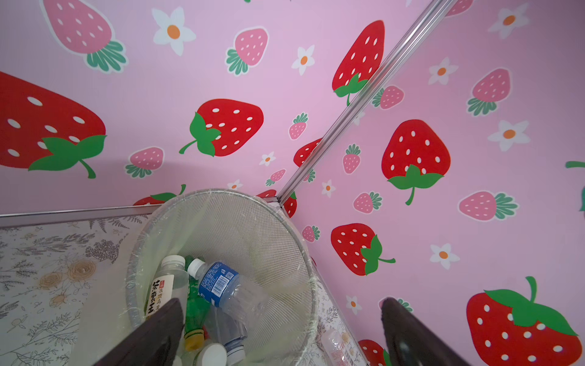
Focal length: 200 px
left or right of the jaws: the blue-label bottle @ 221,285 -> left
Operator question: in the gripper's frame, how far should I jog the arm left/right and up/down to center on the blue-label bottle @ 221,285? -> 0.099 metres left, 0.180 metres down
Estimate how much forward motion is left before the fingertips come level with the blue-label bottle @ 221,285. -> approximately 0.159 metres
